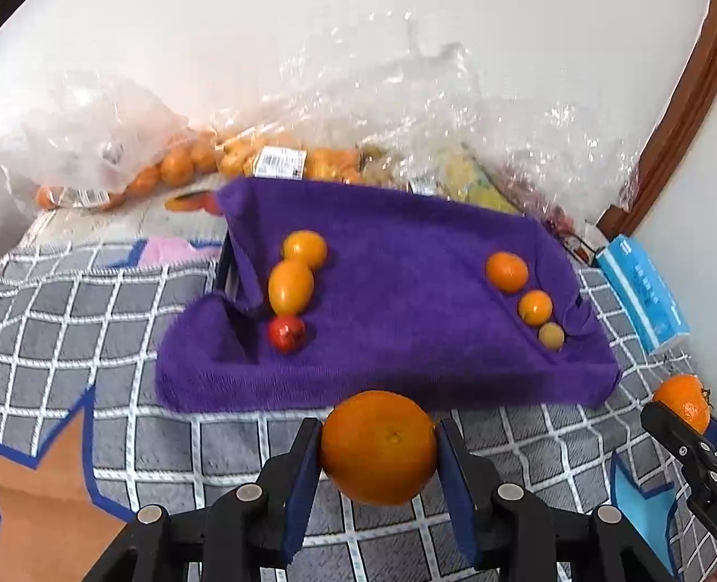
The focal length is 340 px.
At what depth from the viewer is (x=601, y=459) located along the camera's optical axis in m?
0.202

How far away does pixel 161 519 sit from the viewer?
0.188 feet

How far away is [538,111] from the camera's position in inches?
11.50

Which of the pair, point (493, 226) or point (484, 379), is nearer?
point (484, 379)

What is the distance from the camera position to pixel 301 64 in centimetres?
30.1

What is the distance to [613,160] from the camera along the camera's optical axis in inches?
15.62

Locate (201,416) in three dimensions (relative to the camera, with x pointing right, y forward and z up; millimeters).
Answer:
(-95, 179, -72)

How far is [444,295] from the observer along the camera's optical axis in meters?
0.289

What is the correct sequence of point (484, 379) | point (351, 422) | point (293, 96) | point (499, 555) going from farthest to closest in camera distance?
point (293, 96), point (484, 379), point (351, 422), point (499, 555)

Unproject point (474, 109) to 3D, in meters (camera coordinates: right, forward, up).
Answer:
(0.130, 0.346, 0.220)

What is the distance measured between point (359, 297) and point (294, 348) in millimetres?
75

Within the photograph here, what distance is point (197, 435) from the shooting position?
171 mm

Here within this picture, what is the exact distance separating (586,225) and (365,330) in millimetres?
534

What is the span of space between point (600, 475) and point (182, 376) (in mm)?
309

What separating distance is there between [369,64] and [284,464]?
15.14 inches

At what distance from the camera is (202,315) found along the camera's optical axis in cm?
18.5

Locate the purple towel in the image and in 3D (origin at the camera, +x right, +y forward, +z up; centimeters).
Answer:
[412,289], at (4.5, 28.5, 0.2)

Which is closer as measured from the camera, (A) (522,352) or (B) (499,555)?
(B) (499,555)
